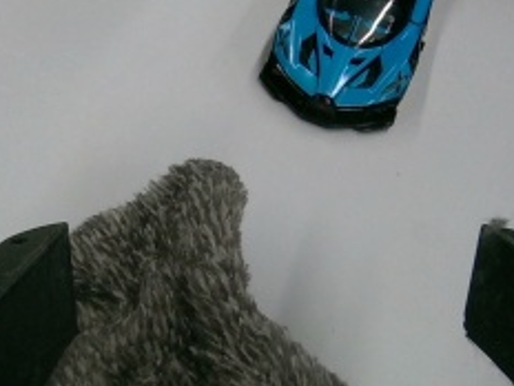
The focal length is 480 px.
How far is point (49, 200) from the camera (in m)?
0.198
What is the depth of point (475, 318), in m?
0.094
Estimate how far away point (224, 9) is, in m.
0.260
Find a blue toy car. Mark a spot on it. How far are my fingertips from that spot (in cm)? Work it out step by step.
Where the fingertips would meet: at (269, 247), depth ≈ 11.4 cm
Blue toy car: at (337, 72), depth ≈ 21.7 cm
Forward = object depth - fingertip depth = 21.7 - 11.4 = 10.3 cm
Right of the fingertips ≈ 4.0 cm
Down from the fingertips ≈ -7.2 cm
Straight-line distance = √(forward² + right² + down²) = √(10.3² + 4.0² + (-7.2)²) = 13.2 cm
